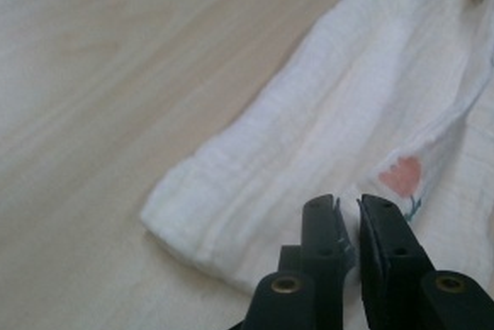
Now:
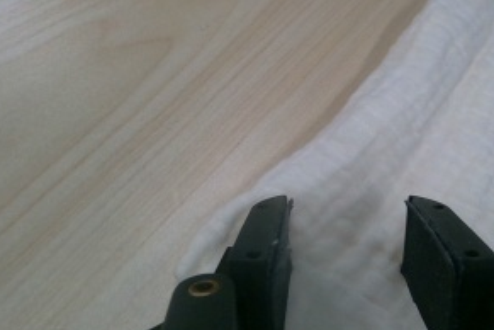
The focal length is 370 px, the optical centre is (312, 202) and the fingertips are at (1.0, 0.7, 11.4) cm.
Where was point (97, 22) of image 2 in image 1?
[62, 34]
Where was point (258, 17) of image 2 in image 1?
[185, 28]
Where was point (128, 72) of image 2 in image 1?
[84, 66]
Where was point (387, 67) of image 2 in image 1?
[288, 68]
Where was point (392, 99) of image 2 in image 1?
[291, 88]
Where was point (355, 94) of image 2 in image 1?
[265, 89]
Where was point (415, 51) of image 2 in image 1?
[307, 56]
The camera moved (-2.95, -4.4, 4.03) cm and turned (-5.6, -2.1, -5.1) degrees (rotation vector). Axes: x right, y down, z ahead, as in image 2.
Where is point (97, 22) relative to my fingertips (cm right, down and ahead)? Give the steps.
In image 1: (62, 34)
Lens distortion: small
Without the rotation = (62, 34) rotated by (5.6, 2.1, 5.1) degrees = (86, -29)
Disparity in y = -29 − 22 = -51 px
Pixels from centre = -29 − 202 = -231 px
Depth = (focal length × move down − pixels from centre × move ahead) / disparity = (370 × (-4.4) − (-231) × 4.03) / (-51) = (-1628 − (-930.93)) / (-51) = -697.07 / (-51) = 13.7 cm
Right of the camera = (x − centre x) × depth / focal length = (97 − 312) × 13.7 / 370 = -8.0 cm
Down from the camera = (y − centre y) × depth / focal length = (22 − 202) × 13.7 / 370 = -6.7 cm
Offset = (right, down, depth) − fingertips = (-8.0, -6.7, 13.7) − (1.0, 0.7, 11.4) = (-9.0, -7.4, 2.3) cm
Between the fingers? no
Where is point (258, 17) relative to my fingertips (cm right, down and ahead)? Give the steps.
In image 1: (185, 28)
Lens distortion: small
Without the rotation = (185, 28) rotated by (5.6, 2.1, 5.1) degrees = (212, -27)
Disparity in x = 212 − 258 = -46 px
Pixels from centre = 212 − 312 = -100 px
Depth = (focal length × move right − pixels from centre × move ahead) / disparity = (370 × (-2.95) − (-100) × 4.03) / (-46) = (-1091.5 − (-403)) / (-46) = -688.5 / (-46) = 15.0 cm
Right of the camera = (x − centre x) × depth / focal length = (258 − 312) × 15.0 / 370 = -2.2 cm
Down from the camera = (y − centre y) × depth / focal length = (17 − 202) × 15.0 / 370 = -7.5 cm
Offset = (right, down, depth) − fingertips = (-2.2, -7.5, 15.0) − (1.0, 0.7, 11.4) = (-3.2, -8.2, 3.6) cm
Between the fingers? no
